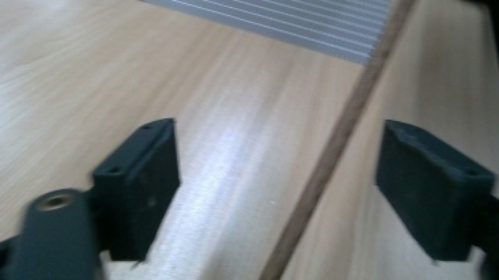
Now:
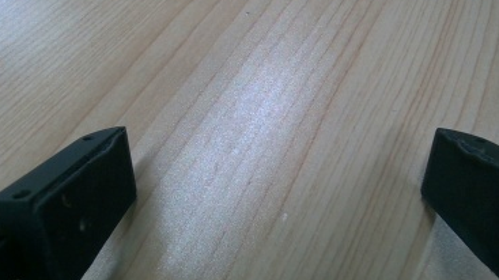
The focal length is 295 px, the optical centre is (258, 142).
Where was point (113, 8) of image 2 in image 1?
[68, 146]
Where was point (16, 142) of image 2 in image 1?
out of view
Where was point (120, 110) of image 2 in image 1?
hidden
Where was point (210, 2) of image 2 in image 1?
hidden
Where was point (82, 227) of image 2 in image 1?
on the gripper
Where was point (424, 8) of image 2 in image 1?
[292, 122]
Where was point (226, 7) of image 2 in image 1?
hidden
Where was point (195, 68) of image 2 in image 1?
hidden
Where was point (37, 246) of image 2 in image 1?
on the gripper
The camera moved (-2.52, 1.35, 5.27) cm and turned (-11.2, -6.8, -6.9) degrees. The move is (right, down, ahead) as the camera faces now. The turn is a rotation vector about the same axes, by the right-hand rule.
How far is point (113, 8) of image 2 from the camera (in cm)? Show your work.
In image 1: (68, 146)
Lens distortion: small
Corrected for the turn = (68, 146) rotated by (11.2, 6.8, 6.9) degrees = (115, 69)
Parallax in y = 69 − 8 = 61 px
Pixels from centre = 69 − 142 = -73 px
Depth = (focal length × move down − pixels from centre × move ahead) ÷ parallax = (295 × 1.35 − (-73) × 5.27) ÷ 61 = (398.25 − (-384.71)) ÷ 61 = 782.96 ÷ 61 = 12.8 cm
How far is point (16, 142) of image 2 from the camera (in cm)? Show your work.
In image 1: out of view, so can't triangulate
Estimated depth ≈ 10.0 cm
